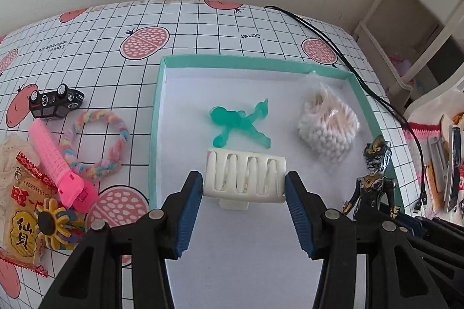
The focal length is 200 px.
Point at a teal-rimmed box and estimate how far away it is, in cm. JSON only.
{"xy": [155, 129], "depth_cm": 14.5}
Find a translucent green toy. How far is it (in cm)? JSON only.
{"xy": [239, 123], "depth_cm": 17.9}
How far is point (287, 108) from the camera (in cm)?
20.9
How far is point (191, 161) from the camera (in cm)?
16.2
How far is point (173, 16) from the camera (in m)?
0.26
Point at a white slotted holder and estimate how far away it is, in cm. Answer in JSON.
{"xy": [244, 175], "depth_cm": 11.6}
